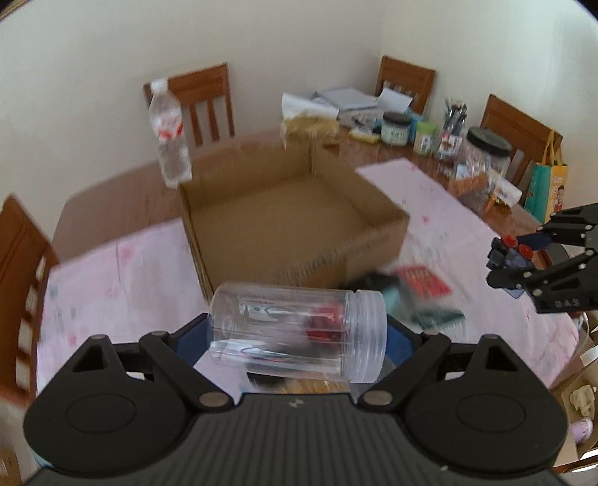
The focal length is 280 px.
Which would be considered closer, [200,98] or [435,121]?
[200,98]

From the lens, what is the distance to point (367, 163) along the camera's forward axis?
1.873 feet

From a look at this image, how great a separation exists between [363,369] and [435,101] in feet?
4.83

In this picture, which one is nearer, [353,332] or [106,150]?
[353,332]

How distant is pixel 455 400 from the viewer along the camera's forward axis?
0.05 metres

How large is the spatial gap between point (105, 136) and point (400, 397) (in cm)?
138.7

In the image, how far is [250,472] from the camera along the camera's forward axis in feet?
0.12

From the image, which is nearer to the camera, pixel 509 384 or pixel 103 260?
pixel 509 384

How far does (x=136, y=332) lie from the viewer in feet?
0.97

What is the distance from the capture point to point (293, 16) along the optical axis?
99.5 centimetres

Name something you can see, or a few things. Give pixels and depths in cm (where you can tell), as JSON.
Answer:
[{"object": "water bottle", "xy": [168, 134]}, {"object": "red card box", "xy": [422, 280], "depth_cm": 31.7}, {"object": "open cardboard box", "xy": [291, 221], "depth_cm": 41.6}, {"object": "clear plastic jar", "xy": [295, 331]}]

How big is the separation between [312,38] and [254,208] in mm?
1236

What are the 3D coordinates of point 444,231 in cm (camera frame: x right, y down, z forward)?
(24.6, -3.3, 41.3)

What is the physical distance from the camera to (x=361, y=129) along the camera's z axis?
0.68m

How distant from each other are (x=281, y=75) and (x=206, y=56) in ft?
1.31

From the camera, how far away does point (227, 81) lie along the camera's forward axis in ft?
3.48

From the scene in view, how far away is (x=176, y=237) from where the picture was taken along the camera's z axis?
0.41 meters

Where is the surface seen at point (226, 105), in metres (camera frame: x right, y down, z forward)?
(-0.318, -0.669, 1.125)
